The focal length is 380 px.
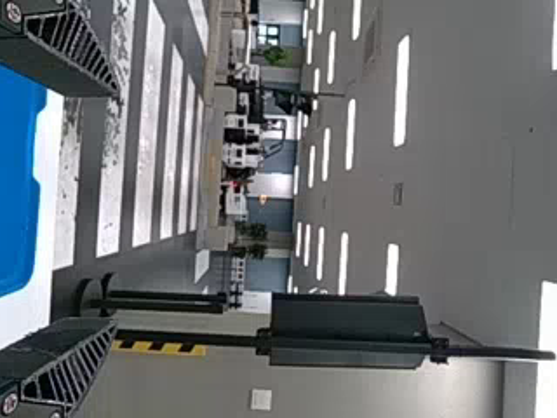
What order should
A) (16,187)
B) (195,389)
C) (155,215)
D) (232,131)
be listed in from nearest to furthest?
(16,187) → (195,389) → (155,215) → (232,131)

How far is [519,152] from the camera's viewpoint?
7.840 feet

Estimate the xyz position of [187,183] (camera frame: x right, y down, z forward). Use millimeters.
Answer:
(-1283, -353, 5206)

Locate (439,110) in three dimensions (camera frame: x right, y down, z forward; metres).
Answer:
(1.444, -0.889, 3.459)

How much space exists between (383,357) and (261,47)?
10.595 meters

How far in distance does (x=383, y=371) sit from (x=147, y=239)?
231.9 centimetres

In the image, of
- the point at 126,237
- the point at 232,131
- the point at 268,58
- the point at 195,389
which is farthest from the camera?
the point at 268,58

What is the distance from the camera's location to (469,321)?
2839 millimetres

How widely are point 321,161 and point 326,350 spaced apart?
7.536 meters

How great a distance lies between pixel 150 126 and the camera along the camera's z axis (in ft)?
11.142

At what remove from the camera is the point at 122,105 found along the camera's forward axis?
8.911 ft

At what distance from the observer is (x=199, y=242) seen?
635.3cm

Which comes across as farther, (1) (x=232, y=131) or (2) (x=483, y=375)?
(1) (x=232, y=131)

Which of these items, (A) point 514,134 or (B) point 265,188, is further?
(B) point 265,188

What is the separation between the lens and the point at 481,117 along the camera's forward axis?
281.7 centimetres

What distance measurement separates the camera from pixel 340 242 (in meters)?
6.930

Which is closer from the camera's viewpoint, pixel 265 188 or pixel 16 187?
pixel 16 187

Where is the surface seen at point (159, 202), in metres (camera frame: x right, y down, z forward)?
(-1.239, -0.063, 3.843)

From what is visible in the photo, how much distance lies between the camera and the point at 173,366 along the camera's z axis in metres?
2.284

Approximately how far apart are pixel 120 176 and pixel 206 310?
1.208 meters

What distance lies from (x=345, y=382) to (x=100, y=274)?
5.698 ft

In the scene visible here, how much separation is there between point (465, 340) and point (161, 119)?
10.796ft

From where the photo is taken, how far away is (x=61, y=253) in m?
1.959
